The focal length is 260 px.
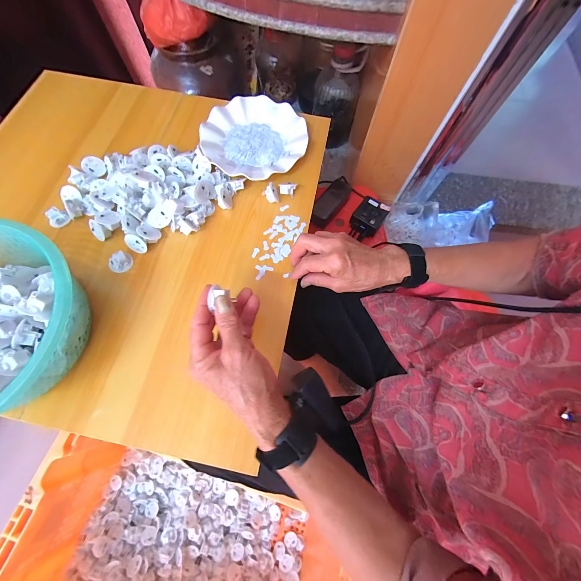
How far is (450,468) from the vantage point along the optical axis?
248mm

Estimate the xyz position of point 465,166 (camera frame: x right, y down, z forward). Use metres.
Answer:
(0.880, -0.624, 1.282)

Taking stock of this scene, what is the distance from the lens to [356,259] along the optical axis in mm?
322

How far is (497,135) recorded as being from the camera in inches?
47.98

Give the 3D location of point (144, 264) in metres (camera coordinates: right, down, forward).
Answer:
(-0.219, -0.040, 0.385)

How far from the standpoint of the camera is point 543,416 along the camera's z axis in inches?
8.75

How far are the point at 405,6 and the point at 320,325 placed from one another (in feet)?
2.048

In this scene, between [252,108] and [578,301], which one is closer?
[578,301]

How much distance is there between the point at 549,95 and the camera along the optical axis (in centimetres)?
116.0

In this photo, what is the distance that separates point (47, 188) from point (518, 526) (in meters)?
0.803

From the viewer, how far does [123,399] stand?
32.6cm

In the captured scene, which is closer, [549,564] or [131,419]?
[549,564]

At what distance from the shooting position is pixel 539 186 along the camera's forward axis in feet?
3.366

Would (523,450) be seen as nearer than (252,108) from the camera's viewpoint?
Yes

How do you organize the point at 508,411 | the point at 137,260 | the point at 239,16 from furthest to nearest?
the point at 239,16 → the point at 137,260 → the point at 508,411

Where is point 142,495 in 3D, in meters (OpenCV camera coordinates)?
(-0.369, 0.511, 0.637)

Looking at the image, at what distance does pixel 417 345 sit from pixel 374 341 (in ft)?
0.204

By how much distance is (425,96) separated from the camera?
66.2cm

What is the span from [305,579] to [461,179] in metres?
1.393

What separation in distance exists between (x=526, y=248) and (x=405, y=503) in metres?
0.362

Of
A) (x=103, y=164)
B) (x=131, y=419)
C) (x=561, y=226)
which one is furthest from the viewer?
(x=561, y=226)

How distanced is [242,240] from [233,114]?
26.1 centimetres

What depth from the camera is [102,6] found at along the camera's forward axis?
31.87 inches
